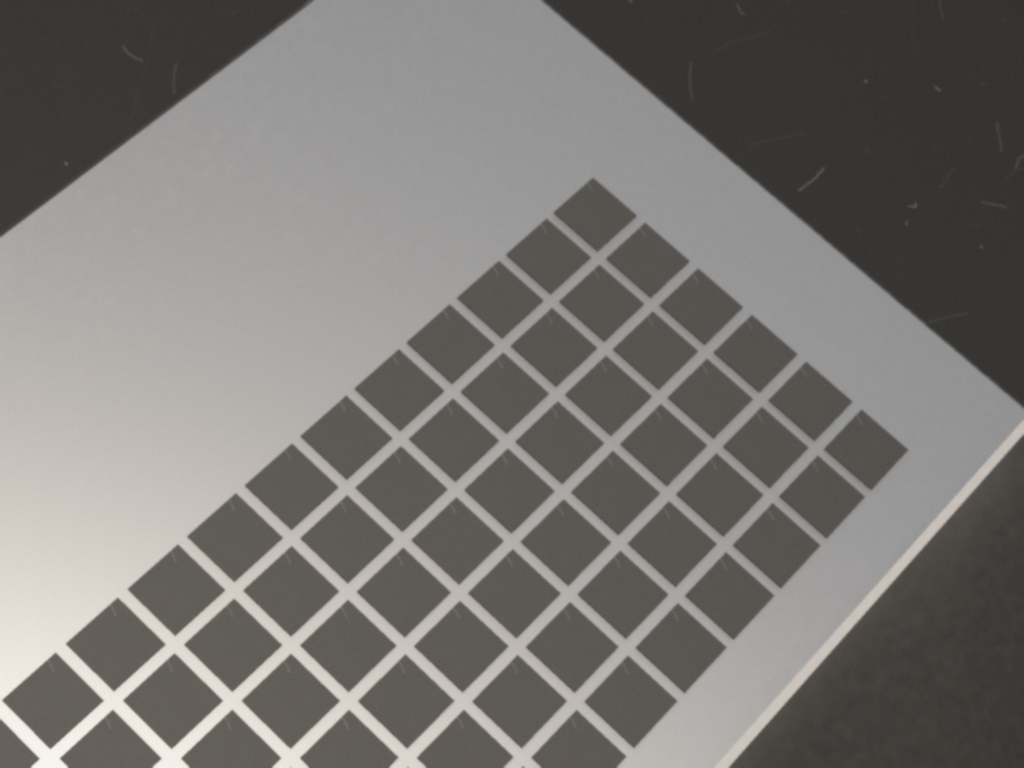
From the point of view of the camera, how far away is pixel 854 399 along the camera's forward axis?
0.510 m

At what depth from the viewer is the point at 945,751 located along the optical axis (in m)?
0.371

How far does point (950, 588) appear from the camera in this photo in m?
0.445

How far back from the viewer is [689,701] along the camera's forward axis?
18.37 inches

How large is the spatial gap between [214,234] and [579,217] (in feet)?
0.317

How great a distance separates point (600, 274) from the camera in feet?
1.684

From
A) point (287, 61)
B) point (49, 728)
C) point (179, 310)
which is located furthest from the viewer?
point (287, 61)

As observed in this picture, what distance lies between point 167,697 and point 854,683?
156mm

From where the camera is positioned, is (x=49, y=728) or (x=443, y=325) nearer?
(x=49, y=728)

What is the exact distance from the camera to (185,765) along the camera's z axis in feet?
1.447

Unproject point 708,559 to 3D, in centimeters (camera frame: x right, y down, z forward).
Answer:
(4.9, 4.4, 48.4)

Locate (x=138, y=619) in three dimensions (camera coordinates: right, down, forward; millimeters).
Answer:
(-87, 55, 453)

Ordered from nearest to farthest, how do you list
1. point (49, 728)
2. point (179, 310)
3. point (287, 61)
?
1. point (49, 728)
2. point (179, 310)
3. point (287, 61)

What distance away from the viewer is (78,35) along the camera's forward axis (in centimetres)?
53.5

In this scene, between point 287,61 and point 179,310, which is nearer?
point 179,310

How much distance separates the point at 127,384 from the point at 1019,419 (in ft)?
0.761

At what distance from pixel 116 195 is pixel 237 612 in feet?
0.386

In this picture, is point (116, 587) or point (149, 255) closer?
point (116, 587)

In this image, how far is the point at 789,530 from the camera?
1.606ft

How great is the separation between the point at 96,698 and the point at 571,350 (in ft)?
0.486

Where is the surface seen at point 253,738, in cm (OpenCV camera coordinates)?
(-5.9, 8.1, 44.5)

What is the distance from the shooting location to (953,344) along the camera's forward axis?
0.536m
